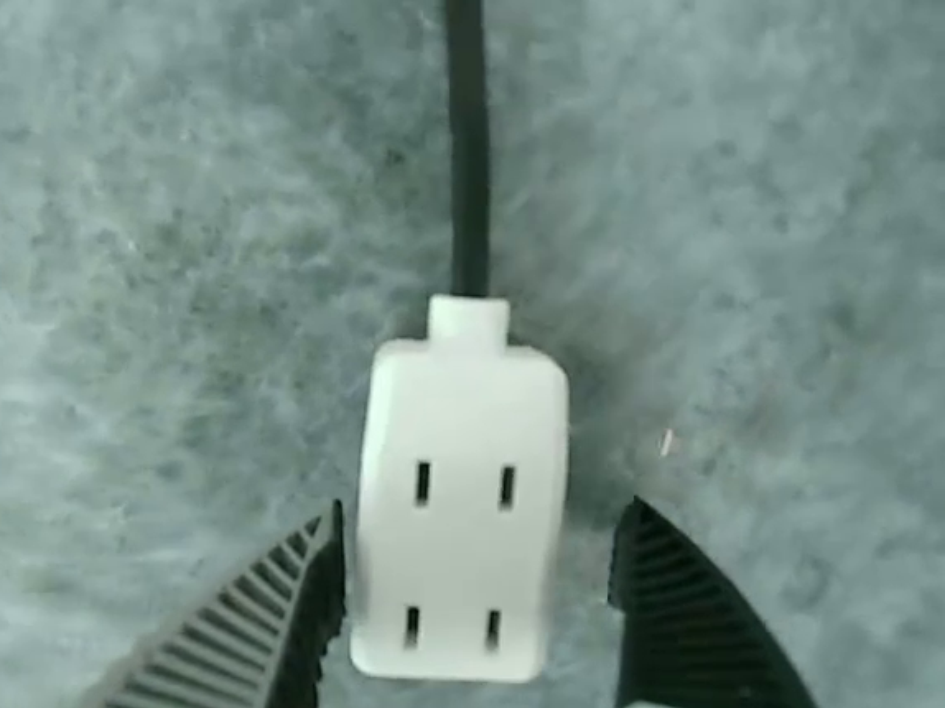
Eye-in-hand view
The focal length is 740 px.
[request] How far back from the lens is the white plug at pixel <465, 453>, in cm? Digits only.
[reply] 11
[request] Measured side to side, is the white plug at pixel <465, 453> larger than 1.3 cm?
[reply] yep
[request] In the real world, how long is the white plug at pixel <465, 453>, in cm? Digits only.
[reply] 6
